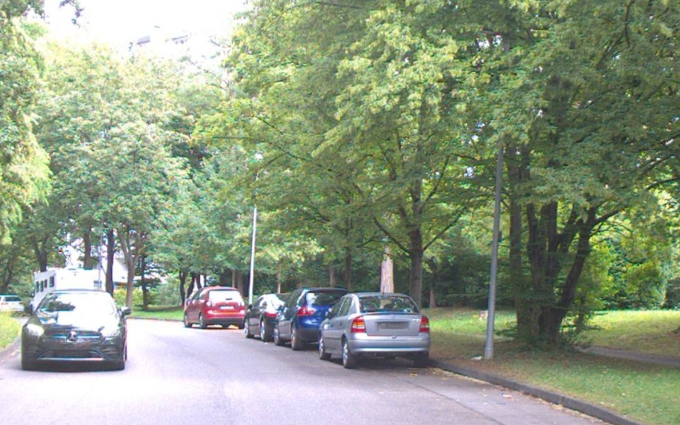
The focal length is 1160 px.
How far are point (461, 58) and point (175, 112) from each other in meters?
55.2

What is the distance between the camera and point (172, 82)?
72.8m

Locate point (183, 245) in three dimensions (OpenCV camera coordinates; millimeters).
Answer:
(-8633, 1778, 64122)

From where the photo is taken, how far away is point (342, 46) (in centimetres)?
2271

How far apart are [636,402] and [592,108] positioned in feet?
33.6

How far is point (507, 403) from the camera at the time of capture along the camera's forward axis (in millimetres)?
15240

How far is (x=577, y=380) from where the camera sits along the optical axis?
16.4m

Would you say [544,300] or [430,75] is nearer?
[430,75]

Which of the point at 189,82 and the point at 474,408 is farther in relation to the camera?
the point at 189,82

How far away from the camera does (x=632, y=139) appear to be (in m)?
19.5

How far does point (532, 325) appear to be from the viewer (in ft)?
87.8

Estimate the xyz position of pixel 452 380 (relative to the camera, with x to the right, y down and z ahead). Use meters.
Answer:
(1.88, 2.70, 19.30)

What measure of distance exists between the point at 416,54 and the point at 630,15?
12.1ft

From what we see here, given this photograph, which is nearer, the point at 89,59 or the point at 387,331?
the point at 387,331

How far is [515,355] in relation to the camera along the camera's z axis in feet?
74.3

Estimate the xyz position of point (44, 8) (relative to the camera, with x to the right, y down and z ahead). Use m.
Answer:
(-5.14, -3.37, 20.58)

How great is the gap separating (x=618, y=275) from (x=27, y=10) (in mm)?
28248

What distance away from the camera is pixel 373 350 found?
72.1 ft

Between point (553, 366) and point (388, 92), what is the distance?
206 inches

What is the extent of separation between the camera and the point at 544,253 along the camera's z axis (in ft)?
77.9

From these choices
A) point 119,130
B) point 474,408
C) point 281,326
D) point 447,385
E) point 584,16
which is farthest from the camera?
point 119,130

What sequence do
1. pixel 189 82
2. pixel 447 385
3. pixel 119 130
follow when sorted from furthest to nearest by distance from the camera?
pixel 189 82 > pixel 119 130 > pixel 447 385

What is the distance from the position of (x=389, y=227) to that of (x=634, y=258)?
8405 millimetres
